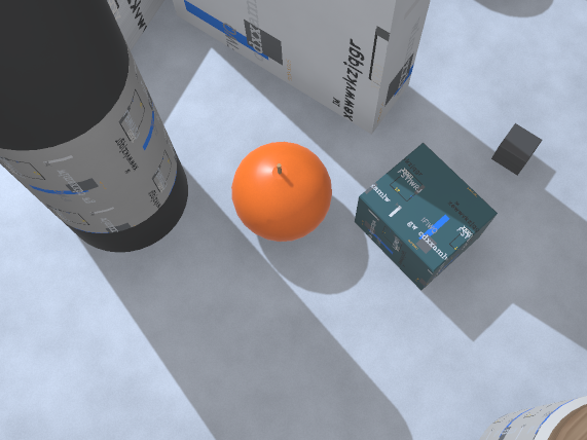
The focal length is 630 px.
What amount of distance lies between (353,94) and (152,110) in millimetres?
147

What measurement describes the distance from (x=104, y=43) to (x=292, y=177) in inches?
5.85

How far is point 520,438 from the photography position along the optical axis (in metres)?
0.30

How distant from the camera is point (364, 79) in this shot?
414 millimetres

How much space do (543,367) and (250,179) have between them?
0.23 meters

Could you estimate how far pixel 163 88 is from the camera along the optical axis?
0.49 m

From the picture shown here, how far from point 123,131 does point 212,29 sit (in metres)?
0.20

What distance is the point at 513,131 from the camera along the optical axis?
44.3 centimetres

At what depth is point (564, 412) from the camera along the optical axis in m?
0.29

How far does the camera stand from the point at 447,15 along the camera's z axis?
1.664 feet

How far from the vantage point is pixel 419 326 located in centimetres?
41.9

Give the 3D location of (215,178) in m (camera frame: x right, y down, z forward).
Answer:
(-0.056, -0.030, 0.462)

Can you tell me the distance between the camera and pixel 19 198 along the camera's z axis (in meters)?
0.46

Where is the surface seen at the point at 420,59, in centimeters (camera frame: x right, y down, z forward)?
(10.1, -12.7, 49.3)

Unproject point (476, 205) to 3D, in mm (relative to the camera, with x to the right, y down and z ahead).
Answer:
(117, -10, 397)

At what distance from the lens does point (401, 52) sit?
1.335 ft
